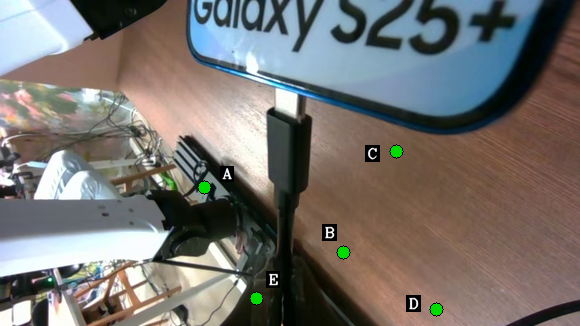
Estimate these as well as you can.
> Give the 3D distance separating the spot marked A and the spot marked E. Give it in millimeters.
478 millimeters
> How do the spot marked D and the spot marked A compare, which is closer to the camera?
the spot marked D
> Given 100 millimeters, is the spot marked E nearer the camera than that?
yes
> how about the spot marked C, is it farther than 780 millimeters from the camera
no
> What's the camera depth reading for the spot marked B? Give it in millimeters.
385 millimeters
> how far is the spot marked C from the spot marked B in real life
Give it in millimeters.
150 millimeters
